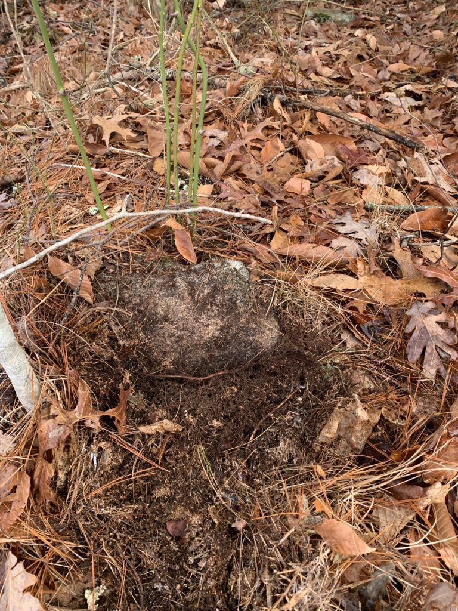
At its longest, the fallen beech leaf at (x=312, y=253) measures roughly 4.7in.
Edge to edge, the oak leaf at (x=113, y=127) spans 2.7in.
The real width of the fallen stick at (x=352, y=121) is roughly 0.6in.
